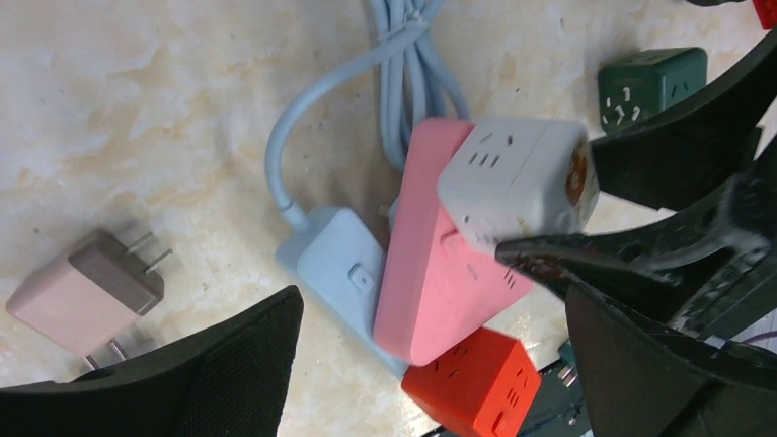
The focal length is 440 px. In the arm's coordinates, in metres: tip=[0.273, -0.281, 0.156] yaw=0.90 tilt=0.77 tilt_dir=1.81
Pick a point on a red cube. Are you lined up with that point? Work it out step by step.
Red cube: at (471, 389)
Where the gripper would land if lowered vertically: (341, 229)
Offset right in the image: about 0.061 m
Offset up in the image: about -0.098 m
Image right, in the arm's axes = (cos(yaw), sin(yaw)) = (cos(0.90), sin(0.90)) = (0.622, 0.783)
Image up, in the arm's axes = (-sin(yaw), cos(yaw)) = (-0.783, 0.622)
Move = offset right * image right + offset up * image up = 0.061 * (0.622, 0.783) + (-0.098) * (-0.783, 0.622) = (0.115, -0.013) m
New position = tip + move = (0.273, -0.281) + (0.115, -0.013) = (0.388, -0.294) m
Length of the move = sqrt(0.115^2 + (-0.013)^2) = 0.116 m
Lined up (within 0.02 m)? 0.116 >= 0.02, so no
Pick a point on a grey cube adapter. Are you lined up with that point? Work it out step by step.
Grey cube adapter: at (517, 181)
Where the gripper would land if lowered vertically: (341, 229)
Offset right in the image: about 0.058 m
Offset up in the image: about 0.030 m
Image right, in the arm's axes = (cos(yaw), sin(yaw)) = (cos(0.90), sin(0.90)) = (0.622, 0.783)
Image up, in the arm's axes = (-sin(yaw), cos(yaw)) = (-0.783, 0.622)
Move = offset right * image right + offset up * image up = 0.058 * (0.622, 0.783) + 0.030 * (-0.783, 0.622) = (0.013, 0.064) m
New position = tip + move = (0.273, -0.281) + (0.013, 0.064) = (0.286, -0.217) m
Length of the move = sqrt(0.013^2 + 0.064^2) = 0.065 m
Lined up (within 0.02 m)? 0.065 >= 0.02, so no
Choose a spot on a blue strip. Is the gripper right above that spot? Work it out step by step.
Blue strip: at (339, 268)
Where the gripper would land if lowered vertically: (341, 229)
Offset right in the image: about -0.003 m
Offset up in the image: about -0.020 m
Image right, in the arm's axes = (cos(yaw), sin(yaw)) = (cos(0.90), sin(0.90)) = (0.622, 0.783)
Image up, in the arm's axes = (-sin(yaw), cos(yaw)) = (-0.783, 0.622)
Move = offset right * image right + offset up * image up = -0.003 * (0.622, 0.783) + (-0.020) * (-0.783, 0.622) = (0.014, -0.015) m
New position = tip + move = (0.273, -0.281) + (0.014, -0.015) = (0.287, -0.296) m
Length of the move = sqrt(0.014^2 + (-0.015)^2) = 0.021 m
Lined up (within 0.02 m)? 0.021 >= 0.02, so no
